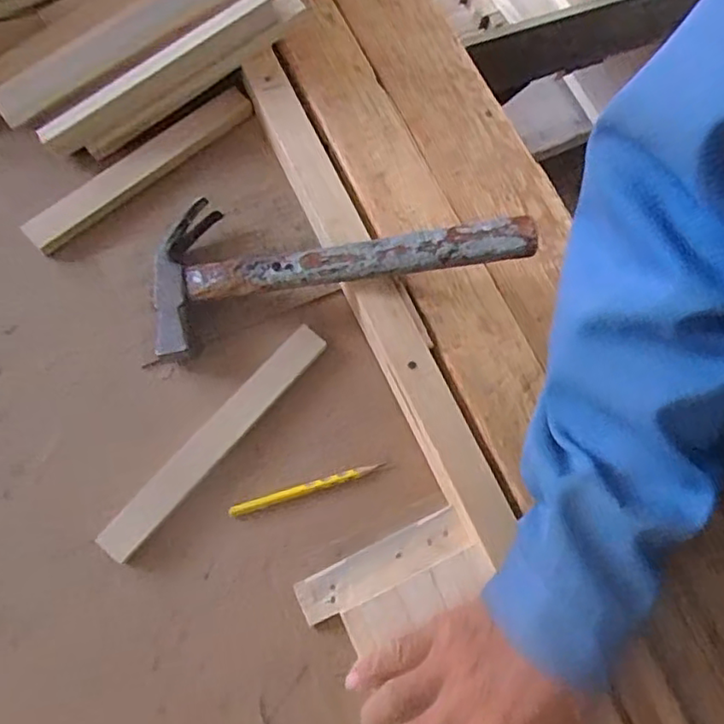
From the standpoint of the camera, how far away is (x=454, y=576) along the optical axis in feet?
1.43

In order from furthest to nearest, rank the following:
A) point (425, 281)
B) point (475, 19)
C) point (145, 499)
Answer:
point (475, 19), point (425, 281), point (145, 499)

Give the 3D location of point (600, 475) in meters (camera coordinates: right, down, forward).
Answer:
(0.133, 0.063, 0.348)

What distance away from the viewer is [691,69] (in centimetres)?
26.2

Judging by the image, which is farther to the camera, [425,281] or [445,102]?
[445,102]

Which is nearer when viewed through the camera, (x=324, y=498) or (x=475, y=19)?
(x=324, y=498)

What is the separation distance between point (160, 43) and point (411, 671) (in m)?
0.49

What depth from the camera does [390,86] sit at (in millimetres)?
560

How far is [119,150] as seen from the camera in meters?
0.52

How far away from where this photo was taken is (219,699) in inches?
16.75

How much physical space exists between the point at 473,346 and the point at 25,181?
0.38 m

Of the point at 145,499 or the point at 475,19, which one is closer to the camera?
the point at 145,499

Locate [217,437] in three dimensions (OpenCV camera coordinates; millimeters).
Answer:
(-106, 55, 457)

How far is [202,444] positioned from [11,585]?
0.16m

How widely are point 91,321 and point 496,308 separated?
0.32m

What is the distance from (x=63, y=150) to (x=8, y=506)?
276 mm

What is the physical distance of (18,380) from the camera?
46.5cm

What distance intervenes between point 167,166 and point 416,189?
205 millimetres

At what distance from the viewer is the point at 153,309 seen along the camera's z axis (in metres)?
0.48

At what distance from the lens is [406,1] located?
60.5 centimetres

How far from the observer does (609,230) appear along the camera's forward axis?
0.34 meters

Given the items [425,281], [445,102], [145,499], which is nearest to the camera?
[145,499]

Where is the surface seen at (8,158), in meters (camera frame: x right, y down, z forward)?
(-0.284, -0.164, 0.503)
